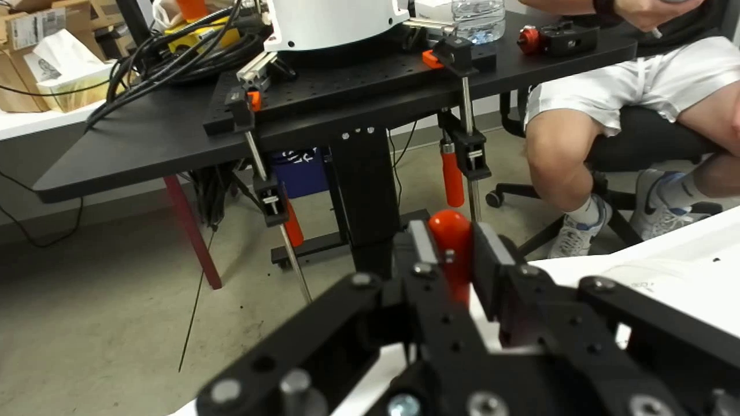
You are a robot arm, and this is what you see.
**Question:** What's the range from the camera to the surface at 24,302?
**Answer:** 1.614 meters

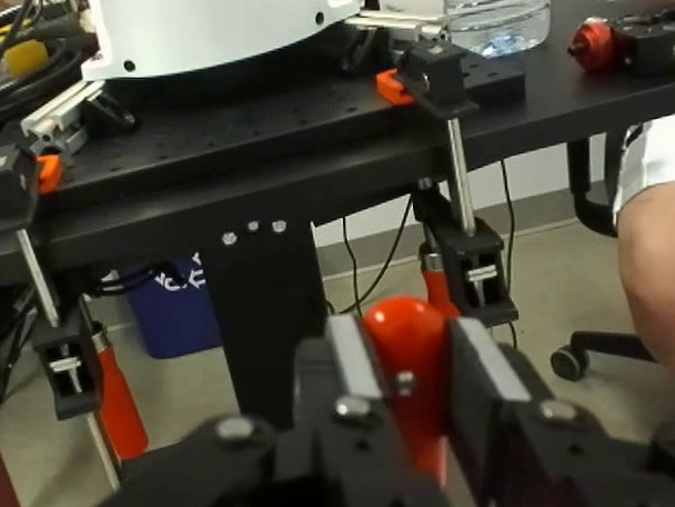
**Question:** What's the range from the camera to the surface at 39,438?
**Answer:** 1.615 meters

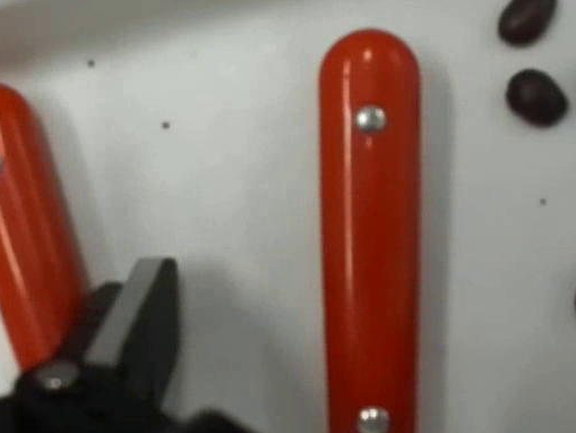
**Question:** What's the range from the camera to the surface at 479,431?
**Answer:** 0.146 meters

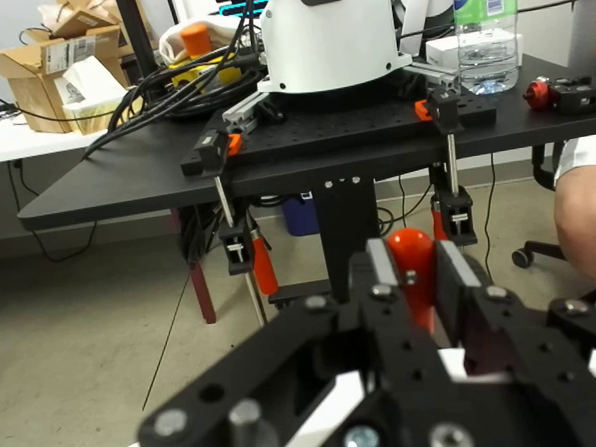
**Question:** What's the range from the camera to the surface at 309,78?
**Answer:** 0.482 meters

